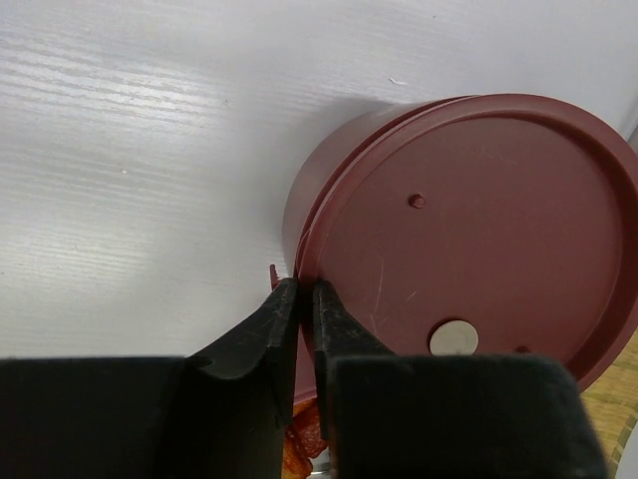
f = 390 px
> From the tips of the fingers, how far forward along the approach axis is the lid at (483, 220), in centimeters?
about 1.9 centimeters
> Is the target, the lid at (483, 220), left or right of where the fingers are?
right
